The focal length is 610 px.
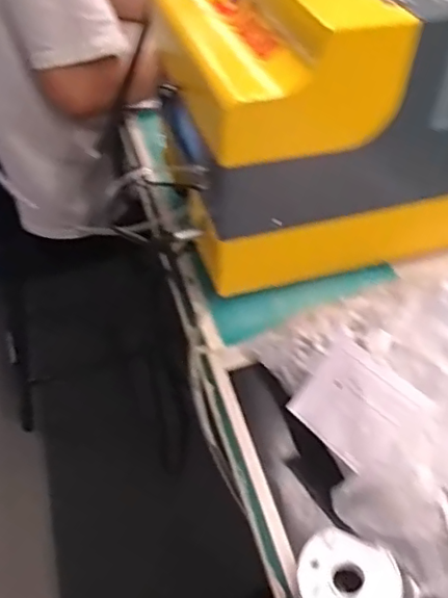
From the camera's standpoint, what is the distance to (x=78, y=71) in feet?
2.66

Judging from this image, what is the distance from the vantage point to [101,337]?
1.36 metres

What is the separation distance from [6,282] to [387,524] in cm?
109.5

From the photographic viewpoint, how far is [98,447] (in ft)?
4.61

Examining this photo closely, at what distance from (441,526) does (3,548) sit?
3.879 ft

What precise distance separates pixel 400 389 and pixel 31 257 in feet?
3.40

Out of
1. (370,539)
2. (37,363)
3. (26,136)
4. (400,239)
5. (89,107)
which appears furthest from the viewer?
(37,363)

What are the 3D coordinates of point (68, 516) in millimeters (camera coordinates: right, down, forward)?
(-347, 484, 1401)

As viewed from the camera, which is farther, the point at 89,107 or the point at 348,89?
the point at 89,107

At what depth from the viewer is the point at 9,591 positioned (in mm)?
1388

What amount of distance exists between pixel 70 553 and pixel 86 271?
0.63 m

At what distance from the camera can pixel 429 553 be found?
0.43 metres

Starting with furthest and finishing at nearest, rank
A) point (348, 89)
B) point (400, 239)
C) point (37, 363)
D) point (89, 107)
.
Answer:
1. point (37, 363)
2. point (89, 107)
3. point (400, 239)
4. point (348, 89)

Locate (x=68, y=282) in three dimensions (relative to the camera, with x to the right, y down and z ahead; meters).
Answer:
(-0.338, -0.037, 1.346)

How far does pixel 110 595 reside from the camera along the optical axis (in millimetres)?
1391

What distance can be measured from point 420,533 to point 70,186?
805 millimetres

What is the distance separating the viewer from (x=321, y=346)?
52.4 cm

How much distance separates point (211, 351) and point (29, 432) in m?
0.90

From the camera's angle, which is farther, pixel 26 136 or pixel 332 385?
pixel 26 136

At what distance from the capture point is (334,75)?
0.47m

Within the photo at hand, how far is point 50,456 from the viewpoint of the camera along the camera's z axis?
54.63 inches

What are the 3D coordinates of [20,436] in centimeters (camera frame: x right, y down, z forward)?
(-45.0, 30.3, 138.9)

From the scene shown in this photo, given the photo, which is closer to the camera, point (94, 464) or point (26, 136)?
point (26, 136)
